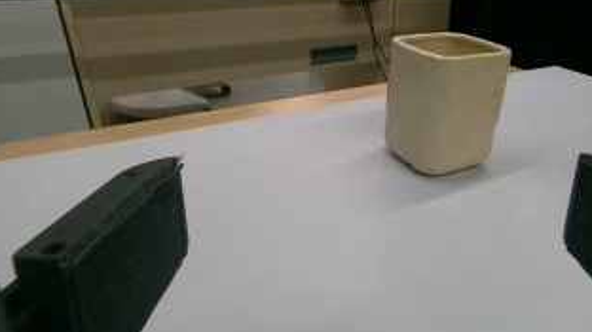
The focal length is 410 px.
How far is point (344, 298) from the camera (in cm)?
23.9
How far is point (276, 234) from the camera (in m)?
0.29
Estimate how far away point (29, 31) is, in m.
1.13
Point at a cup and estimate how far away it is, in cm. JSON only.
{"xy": [450, 67], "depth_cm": 31.1}
